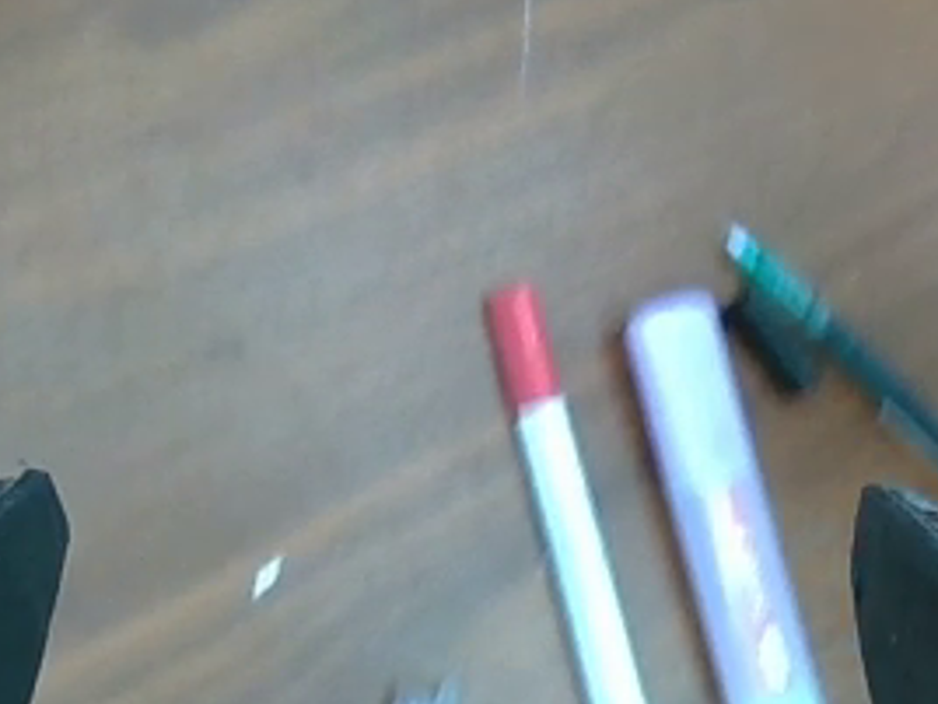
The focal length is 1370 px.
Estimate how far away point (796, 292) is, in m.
0.362
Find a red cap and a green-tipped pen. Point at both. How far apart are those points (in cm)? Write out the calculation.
Red cap: at (516, 313), depth: about 33.7 cm
Green-tipped pen: at (771, 278), depth: about 36.1 cm
Difference in the image plane: about 6.8 cm
Depth difference = 36.1 - 33.7 = 2.4 cm
Straight-line distance = sqrt(difference in the image plane^2 + depth difference^2) = sqrt(6.8^2 + 2.4^2) = 7.2 cm
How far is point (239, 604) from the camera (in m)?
0.317
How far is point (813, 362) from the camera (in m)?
0.366
